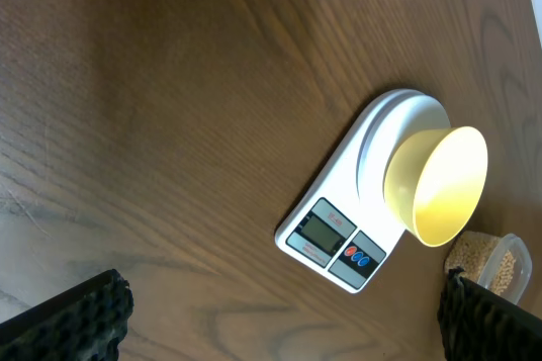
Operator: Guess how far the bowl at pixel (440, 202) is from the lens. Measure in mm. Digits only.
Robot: 363
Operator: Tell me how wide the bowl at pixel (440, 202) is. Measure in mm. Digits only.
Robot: 114
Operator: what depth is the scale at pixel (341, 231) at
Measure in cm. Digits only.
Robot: 33.3
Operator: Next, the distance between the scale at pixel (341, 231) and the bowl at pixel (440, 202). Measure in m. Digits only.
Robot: 0.122
